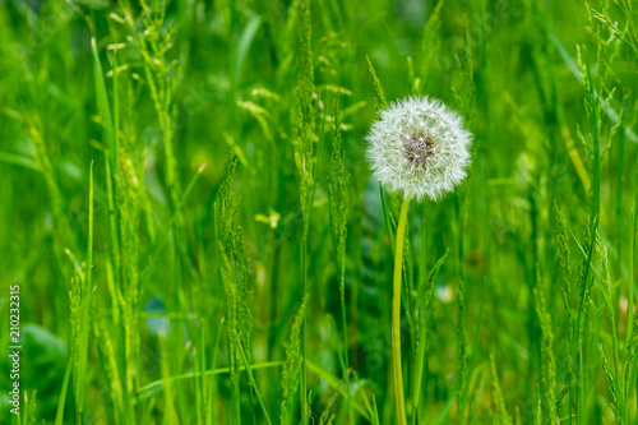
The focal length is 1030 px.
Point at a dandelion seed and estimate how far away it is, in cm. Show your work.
Location: (419, 148)
Edge pixels: (379, 118), (461, 180)
Size in the image = √((461 − 379)² + (180 − 118)²) = 103 px
Physical size ≈ 4.4 cm
Depth = focal length × physical size ÷ size in the image = 1030 × 4.4 ÷ 103 = 44.0 cm
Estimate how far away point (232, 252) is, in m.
0.416
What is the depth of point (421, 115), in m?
0.450
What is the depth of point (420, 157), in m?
0.437
